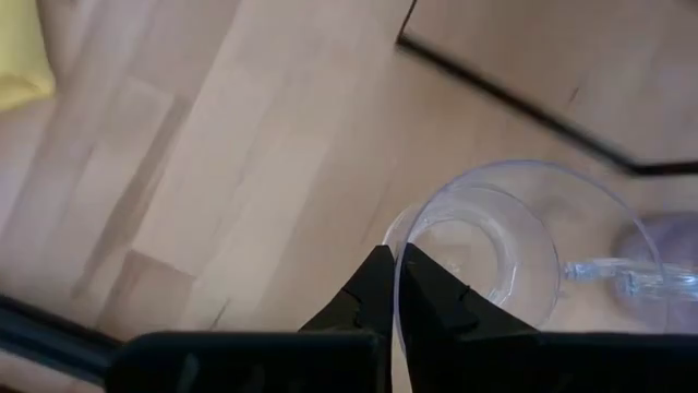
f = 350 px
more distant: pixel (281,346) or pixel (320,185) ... pixel (320,185)
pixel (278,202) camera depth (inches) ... 9.6
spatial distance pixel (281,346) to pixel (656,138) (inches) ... 13.2
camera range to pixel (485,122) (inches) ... 10.0
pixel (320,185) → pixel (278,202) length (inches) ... 1.2
